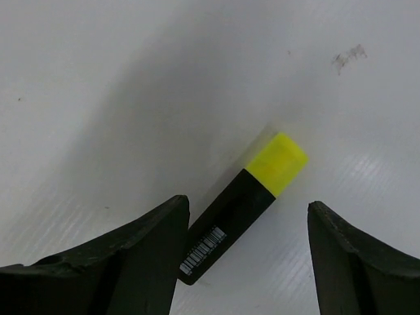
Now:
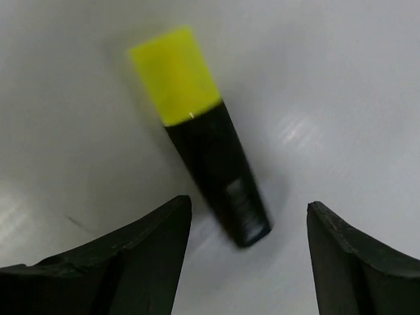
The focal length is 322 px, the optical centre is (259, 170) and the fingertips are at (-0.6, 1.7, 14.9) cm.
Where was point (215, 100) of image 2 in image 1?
[274, 190]
